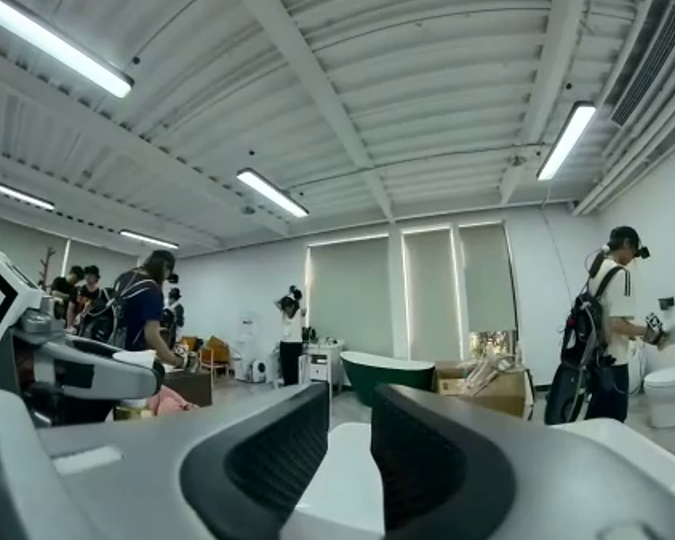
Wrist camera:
<question>Which of pixel [362, 109] and pixel [210, 174] is at the greater distance from the camera?</question>
<answer>pixel [210, 174]</answer>
<question>what's the real distance pixel [344, 80] to pixel [509, 184]
Use meters.</question>
<answer>2.55m</answer>
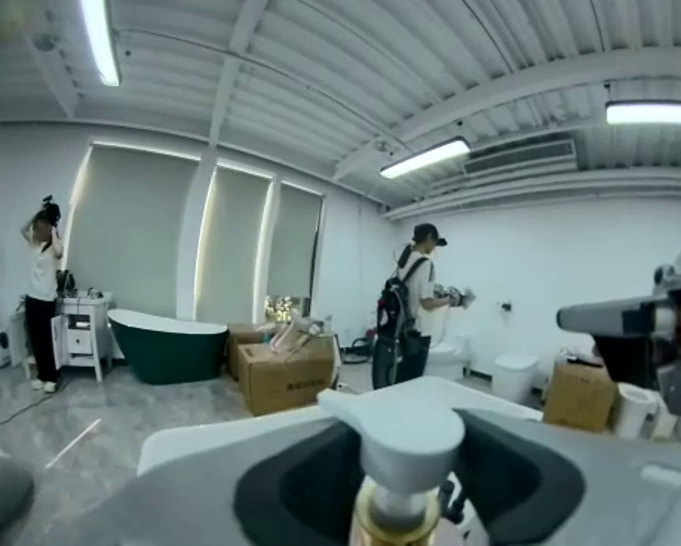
<question>Which of pixel [264, 278] and pixel [395, 309] is at the greater distance from the camera?</question>
<answer>pixel [264, 278]</answer>
<question>what's the real distance pixel [531, 227] to pixel [264, 278]
Use meters.</question>
<answer>3.88m</answer>
